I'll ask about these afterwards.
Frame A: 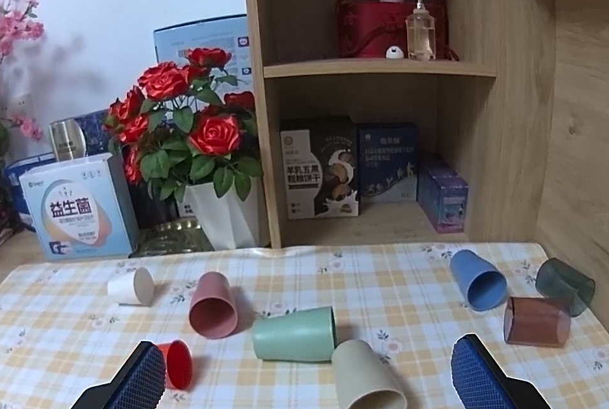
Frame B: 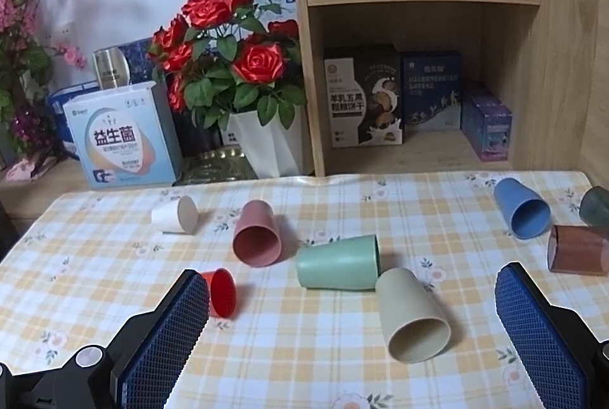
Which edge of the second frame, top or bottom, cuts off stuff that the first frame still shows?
Top.

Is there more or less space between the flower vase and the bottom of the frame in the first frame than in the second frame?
Less.

